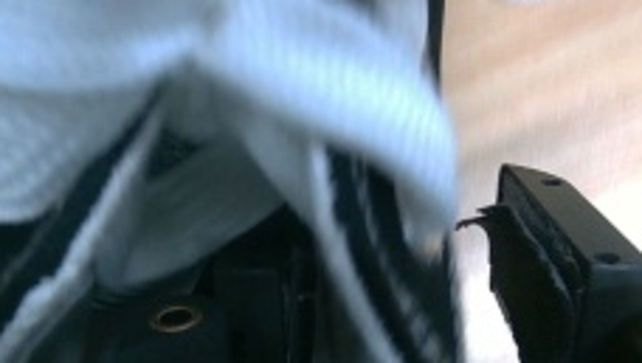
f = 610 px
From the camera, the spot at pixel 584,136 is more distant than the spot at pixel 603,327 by 6.3 centimetres.
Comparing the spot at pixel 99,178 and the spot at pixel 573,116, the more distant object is the spot at pixel 573,116.
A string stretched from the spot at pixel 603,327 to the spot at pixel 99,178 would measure 7.4 centimetres.
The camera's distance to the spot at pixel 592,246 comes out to 7.6 centimetres.
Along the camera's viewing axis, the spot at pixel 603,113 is 13.7 centimetres out.
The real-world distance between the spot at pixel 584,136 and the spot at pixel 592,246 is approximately 6.8 centimetres.
